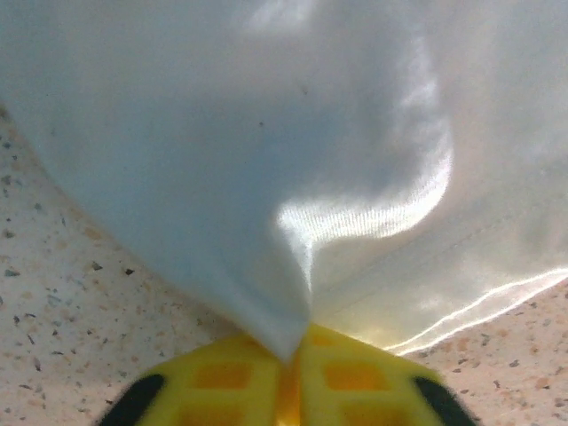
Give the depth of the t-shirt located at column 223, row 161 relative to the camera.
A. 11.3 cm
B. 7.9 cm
B
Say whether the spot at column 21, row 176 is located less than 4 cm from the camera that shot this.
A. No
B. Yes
A
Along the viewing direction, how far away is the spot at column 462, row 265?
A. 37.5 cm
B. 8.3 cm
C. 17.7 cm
B
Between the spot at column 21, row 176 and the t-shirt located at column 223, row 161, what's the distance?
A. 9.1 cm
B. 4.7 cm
B
